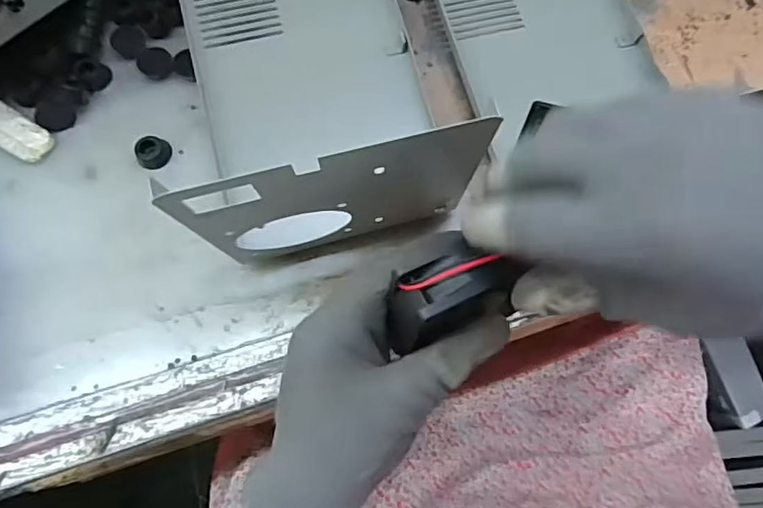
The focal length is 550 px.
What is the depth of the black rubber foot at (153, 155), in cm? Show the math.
Edges: (133, 152), (173, 152)
Physical size ≈ 2.9 cm
Size in pixels = 173 - 133 = 40 px
Depth = focal length · physical size / size in pixels = 550 · 2.9 / 40 = 39.9 cm
